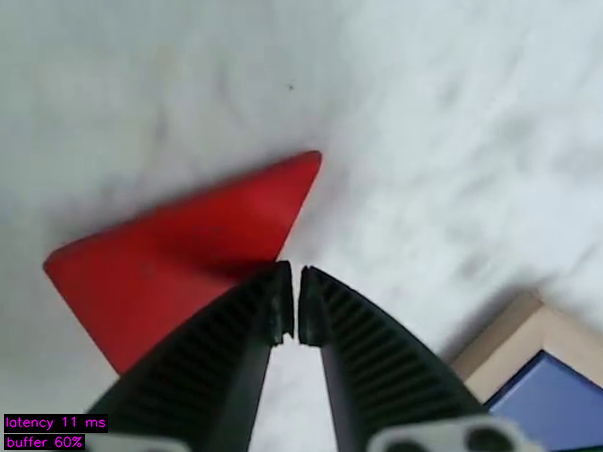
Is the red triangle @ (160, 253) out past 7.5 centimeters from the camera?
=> Yes.
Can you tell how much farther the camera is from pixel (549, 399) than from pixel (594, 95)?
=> Around 2.5 centimeters deeper.
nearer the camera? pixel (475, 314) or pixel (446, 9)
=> Pixel (446, 9), by the look of it.
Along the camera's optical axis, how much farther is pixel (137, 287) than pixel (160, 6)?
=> Approximately 2.3 centimeters.
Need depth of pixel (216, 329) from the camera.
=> 10.9 centimeters, roughly.
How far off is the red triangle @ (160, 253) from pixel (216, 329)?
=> Approximately 3.8 centimeters.
